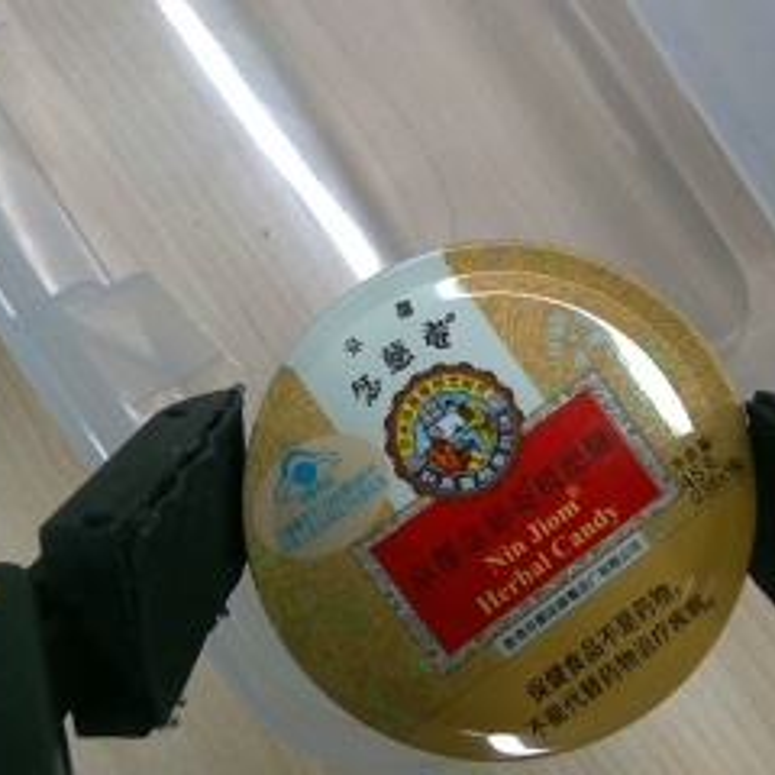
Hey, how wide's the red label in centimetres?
1.3 centimeters.
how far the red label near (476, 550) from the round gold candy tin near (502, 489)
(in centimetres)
0.8 centimeters.
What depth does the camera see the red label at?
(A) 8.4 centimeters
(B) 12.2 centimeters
A
